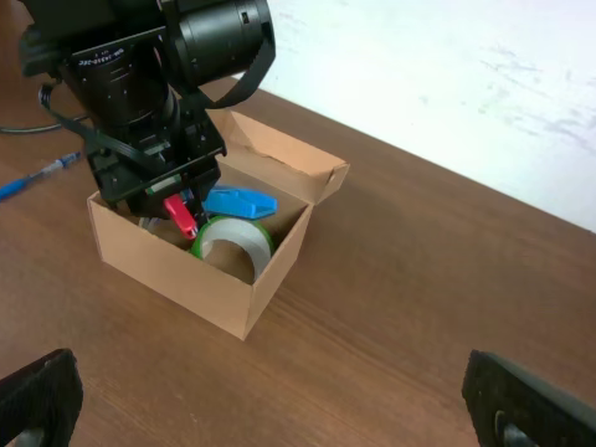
fingertip distance (the white tape roll seen at [245, 234]): 37.1 cm.
